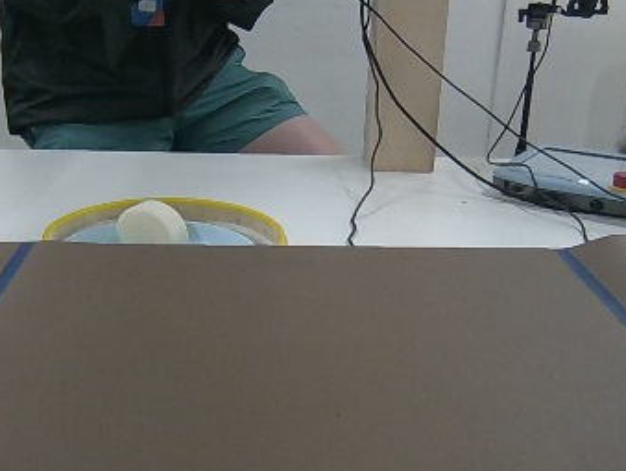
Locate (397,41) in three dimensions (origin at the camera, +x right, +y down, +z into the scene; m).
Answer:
(0.115, -0.262, 1.188)

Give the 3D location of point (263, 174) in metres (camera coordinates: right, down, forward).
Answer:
(-0.070, -0.084, 1.210)

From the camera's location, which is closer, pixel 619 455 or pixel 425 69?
pixel 619 455

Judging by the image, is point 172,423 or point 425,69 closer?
point 172,423

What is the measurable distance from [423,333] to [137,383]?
174 mm

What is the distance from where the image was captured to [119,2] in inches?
55.98

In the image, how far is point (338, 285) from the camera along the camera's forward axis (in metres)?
0.577

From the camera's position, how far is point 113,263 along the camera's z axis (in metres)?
0.601

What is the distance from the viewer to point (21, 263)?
1.953 feet

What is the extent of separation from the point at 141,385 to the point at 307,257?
210 mm

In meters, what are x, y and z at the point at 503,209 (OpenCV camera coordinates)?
(0.242, -0.032, 1.096)

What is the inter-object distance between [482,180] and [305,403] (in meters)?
0.765

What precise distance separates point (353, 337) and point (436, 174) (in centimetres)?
76.8

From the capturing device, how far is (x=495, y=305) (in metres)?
0.557

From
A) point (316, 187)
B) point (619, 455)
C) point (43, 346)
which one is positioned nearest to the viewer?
point (619, 455)

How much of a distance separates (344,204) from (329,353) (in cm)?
62.1

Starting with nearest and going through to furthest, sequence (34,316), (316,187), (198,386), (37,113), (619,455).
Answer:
(619,455) < (198,386) < (34,316) < (316,187) < (37,113)

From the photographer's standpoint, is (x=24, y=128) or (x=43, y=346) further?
(x=24, y=128)

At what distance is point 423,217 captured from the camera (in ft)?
3.478

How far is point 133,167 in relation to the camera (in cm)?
122.2

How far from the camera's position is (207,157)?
1.290m

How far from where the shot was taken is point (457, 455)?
0.393 metres

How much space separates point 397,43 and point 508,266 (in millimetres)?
634
